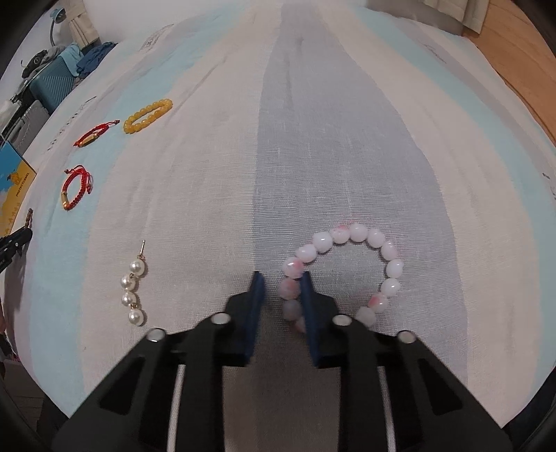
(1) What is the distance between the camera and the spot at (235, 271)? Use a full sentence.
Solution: From the lens, the spot at (235, 271) is about 122mm away.
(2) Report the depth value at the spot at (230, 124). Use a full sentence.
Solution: The distance from the camera to the spot at (230, 124) comes out to 178mm.
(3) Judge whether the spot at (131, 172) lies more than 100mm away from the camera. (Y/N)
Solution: Y.
